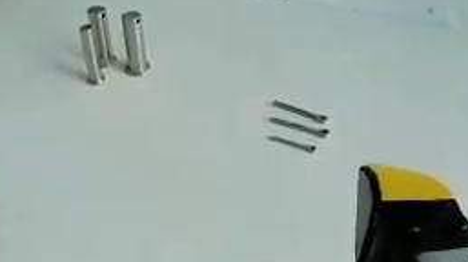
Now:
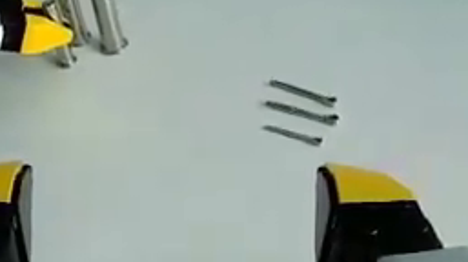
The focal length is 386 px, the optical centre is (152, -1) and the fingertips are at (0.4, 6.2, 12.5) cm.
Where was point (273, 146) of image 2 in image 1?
[275, 152]
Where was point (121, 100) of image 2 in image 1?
[147, 114]
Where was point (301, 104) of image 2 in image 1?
[298, 120]
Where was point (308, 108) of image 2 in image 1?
[304, 123]
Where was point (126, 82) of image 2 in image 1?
[149, 100]
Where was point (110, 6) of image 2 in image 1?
[139, 34]
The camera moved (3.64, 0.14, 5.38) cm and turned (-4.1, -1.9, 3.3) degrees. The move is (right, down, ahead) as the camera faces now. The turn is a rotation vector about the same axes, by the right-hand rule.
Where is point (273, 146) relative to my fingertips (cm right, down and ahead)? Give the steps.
In image 1: (275, 152)
Lens distortion: too large to triangulate
Estimated depth ~ 22.1 cm
Right of the camera ~ 7.5 cm
Down from the camera ~ 9.2 cm
Offset = (right, down, depth) - fingertips = (7.5, 9.2, 22.1) - (0.4, 6.2, 12.5) = (7.1, 3.0, 9.6) cm
If I closed now, would that point be between the fingertips? no
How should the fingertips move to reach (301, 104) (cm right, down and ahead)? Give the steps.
In image 1: (298, 120)
Lens distortion: too large to triangulate
Estimated depth ~ 24.8 cm
Right of the camera ~ 10.3 cm
Down from the camera ~ 7.3 cm
Offset = (right, down, depth) - fingertips = (10.3, 7.3, 24.8) - (0.4, 6.2, 12.5) = (9.9, 1.1, 12.3) cm
If I closed now, would that point be between the fingertips? no
